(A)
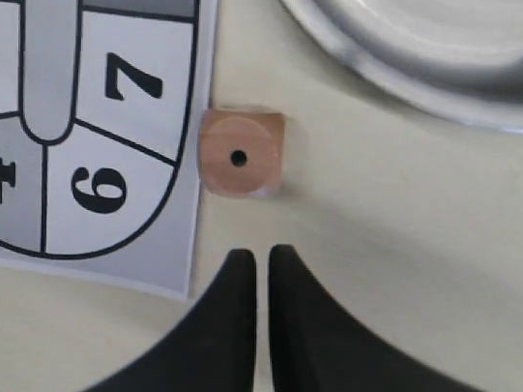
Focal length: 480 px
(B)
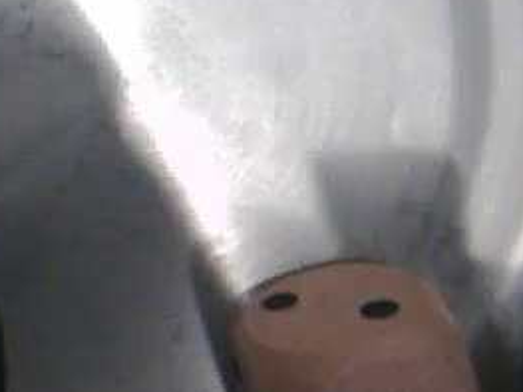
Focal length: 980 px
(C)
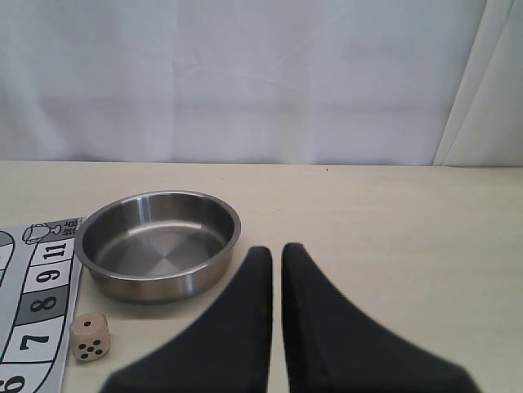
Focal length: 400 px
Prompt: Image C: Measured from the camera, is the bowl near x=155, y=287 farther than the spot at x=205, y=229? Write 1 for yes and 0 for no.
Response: 0

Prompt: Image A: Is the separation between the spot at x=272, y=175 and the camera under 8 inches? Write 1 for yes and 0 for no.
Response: 1

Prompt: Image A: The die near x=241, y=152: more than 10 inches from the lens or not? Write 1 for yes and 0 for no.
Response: 0

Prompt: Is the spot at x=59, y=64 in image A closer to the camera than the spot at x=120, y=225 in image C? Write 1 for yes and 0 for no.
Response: 1

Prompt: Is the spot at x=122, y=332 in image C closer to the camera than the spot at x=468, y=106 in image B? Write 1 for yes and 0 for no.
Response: 0

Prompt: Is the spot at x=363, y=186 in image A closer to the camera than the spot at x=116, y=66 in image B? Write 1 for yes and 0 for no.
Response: 0

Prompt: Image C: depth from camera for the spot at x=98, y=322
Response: Approx. 13.9 inches.

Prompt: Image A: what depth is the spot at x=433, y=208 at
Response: Approx. 7.5 inches.

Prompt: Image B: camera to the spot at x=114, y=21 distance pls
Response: Approx. 5.8 inches.

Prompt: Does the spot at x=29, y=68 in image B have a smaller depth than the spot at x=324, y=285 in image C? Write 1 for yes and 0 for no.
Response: 0

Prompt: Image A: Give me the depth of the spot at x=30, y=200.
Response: Approx. 7.9 inches.

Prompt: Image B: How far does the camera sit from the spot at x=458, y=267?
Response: Approx. 6.5 inches.

